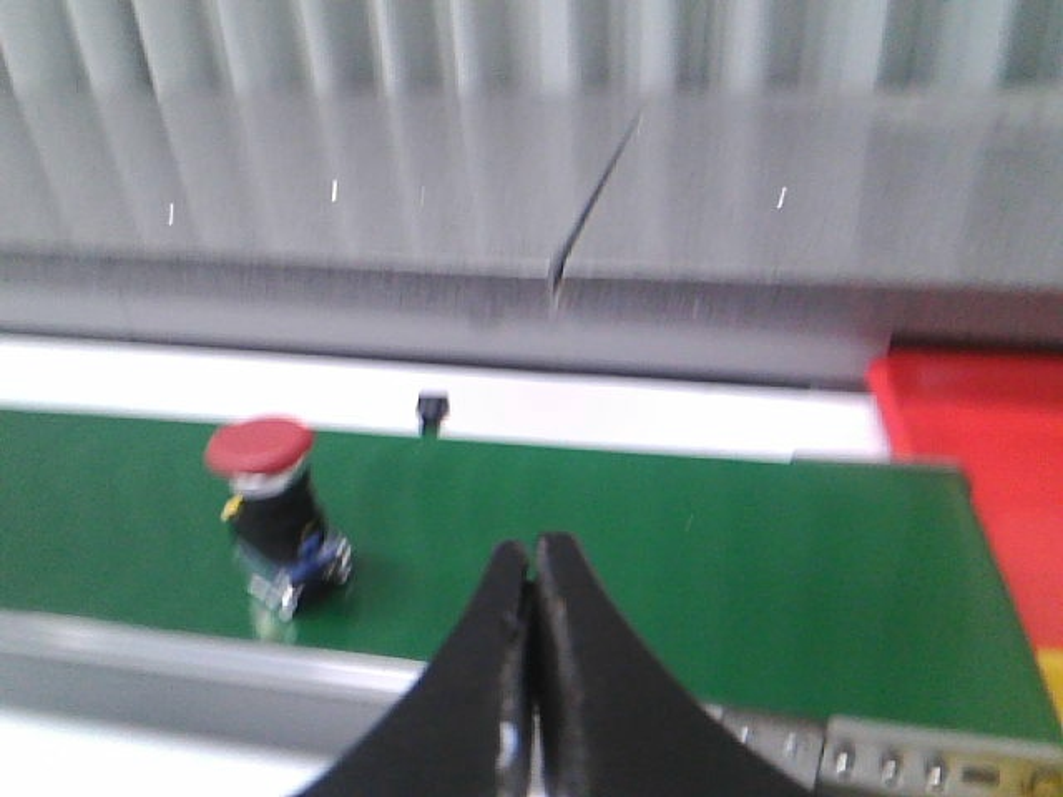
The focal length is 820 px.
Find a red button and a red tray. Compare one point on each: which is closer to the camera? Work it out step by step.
Red button: at (266, 498), depth ~ 30.1 cm
Red tray: at (980, 449), depth ~ 50.5 cm
Depths: 30.1 < 50.5
Closer: red button
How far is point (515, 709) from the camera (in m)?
0.076
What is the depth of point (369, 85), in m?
1.148
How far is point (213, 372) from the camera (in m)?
0.642
